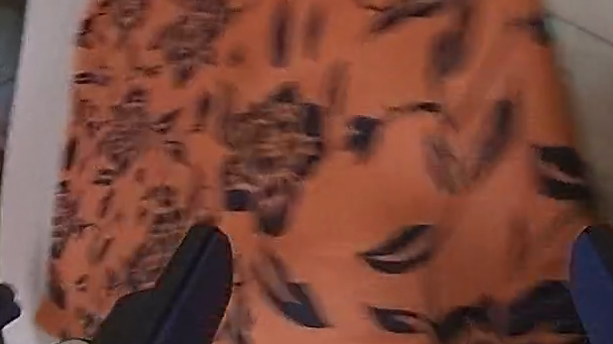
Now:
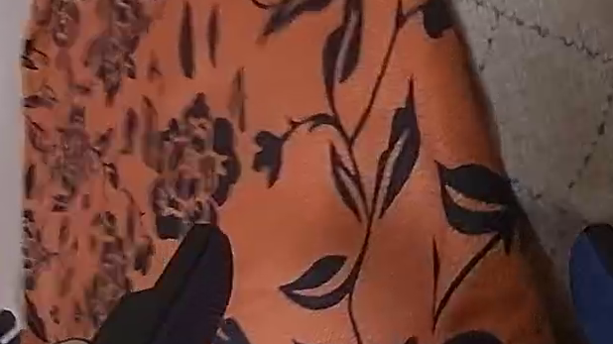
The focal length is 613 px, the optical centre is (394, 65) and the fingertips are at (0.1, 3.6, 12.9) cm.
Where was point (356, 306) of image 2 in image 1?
[434, 270]
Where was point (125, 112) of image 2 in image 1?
[198, 94]
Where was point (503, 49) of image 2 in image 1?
[592, 61]
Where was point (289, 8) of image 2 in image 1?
[396, 12]
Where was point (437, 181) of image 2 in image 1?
[529, 161]
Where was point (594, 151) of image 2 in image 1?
out of view
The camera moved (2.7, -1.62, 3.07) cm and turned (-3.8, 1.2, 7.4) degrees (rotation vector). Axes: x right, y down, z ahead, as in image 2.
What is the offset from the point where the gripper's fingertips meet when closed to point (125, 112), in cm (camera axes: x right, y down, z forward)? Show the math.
Match in image 1: (198, 94)
Lens distortion: too large to triangulate
Depth by eye ~ 30.1 cm
Right of the camera ~ -14.2 cm
Down from the camera ~ 2.5 cm
From the fingertips = (right, down, depth) - fingertips = (-14.2, 2.5, 30.1) - (0.1, 3.6, 12.9) = (-14.3, -1.1, 17.2) cm
Between the fingers? no
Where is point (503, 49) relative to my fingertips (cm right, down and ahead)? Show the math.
Match in image 1: (592, 61)
Lens distortion: too large to triangulate
Depth by eye ~ 14.7 cm
Right of the camera = (x - centre x) * depth / focal length = (503 - 394) * 14.7 / 613 = 2.6 cm
Down from the camera = (y - centre y) * depth / focal length = (49 - 65) * 14.7 / 613 = -0.4 cm
From the fingertips = (right, down, depth) - fingertips = (2.6, -0.4, 14.7) - (0.1, 3.6, 12.9) = (2.5, -4.0, 1.8) cm
Between the fingers? no
